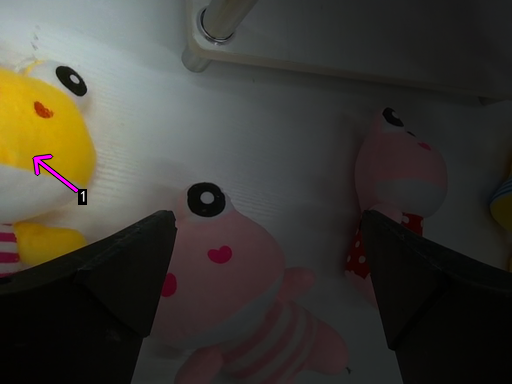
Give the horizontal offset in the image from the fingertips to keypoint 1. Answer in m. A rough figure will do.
left: 0.13 m
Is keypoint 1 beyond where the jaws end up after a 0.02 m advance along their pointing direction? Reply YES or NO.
YES
